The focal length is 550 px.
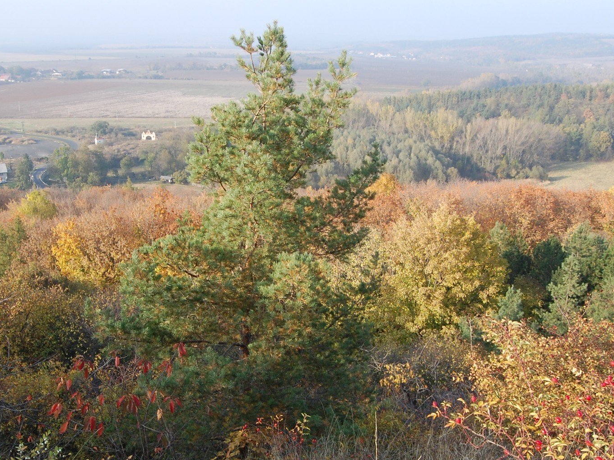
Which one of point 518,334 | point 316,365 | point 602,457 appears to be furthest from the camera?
point 316,365

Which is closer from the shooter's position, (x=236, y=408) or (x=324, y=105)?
(x=236, y=408)

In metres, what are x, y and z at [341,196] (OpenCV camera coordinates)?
(0.64, -0.64, 10.62)

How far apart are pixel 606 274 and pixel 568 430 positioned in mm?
22862

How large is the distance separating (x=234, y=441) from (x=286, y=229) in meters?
4.09

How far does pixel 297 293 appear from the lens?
8.29 metres

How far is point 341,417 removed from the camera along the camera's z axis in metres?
8.80

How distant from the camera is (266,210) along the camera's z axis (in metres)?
9.31

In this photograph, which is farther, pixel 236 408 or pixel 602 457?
pixel 236 408

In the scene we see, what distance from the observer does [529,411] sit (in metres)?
5.27

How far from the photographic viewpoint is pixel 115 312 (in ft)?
57.0

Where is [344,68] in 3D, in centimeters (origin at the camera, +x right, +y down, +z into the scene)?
(64, -287, 993)

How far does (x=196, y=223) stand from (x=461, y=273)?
45.9 ft

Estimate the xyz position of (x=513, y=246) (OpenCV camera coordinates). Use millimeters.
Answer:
(10598, 878, 29443)

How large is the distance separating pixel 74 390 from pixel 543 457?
7721 mm

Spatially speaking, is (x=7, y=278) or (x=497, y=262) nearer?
(x=7, y=278)

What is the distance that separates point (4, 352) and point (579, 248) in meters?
23.6

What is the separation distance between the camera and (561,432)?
4.00 meters

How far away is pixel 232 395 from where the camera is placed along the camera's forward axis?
785 cm

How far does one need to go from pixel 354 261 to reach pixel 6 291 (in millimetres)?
11749

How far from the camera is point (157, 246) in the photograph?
9197mm

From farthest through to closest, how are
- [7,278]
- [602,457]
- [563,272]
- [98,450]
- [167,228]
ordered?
[167,228], [563,272], [7,278], [98,450], [602,457]

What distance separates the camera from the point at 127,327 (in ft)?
27.9
